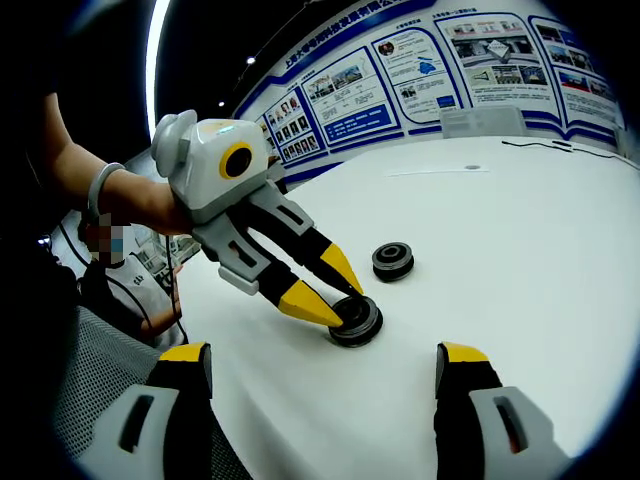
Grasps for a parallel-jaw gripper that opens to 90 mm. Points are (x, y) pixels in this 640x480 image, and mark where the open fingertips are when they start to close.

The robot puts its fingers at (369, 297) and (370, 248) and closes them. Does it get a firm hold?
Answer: No

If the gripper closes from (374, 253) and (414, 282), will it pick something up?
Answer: Yes

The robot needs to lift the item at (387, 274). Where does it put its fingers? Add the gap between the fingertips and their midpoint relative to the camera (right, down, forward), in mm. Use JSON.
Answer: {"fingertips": [[364, 272], [423, 257]], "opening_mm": 64, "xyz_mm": [72, 18, 208]}

